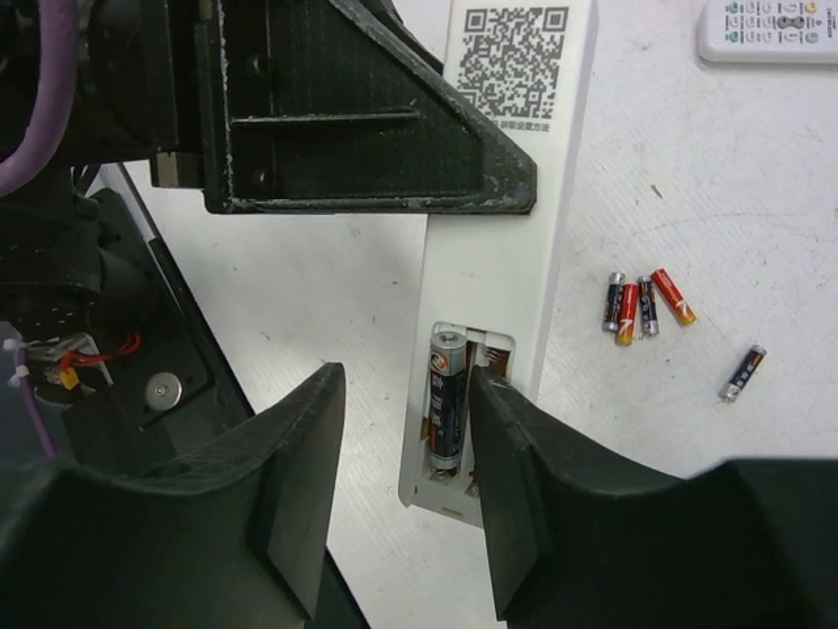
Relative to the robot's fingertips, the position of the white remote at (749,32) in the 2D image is higher.
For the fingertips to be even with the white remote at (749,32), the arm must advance 325 mm.
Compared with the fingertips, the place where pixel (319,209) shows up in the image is higher.
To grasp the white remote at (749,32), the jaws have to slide right.
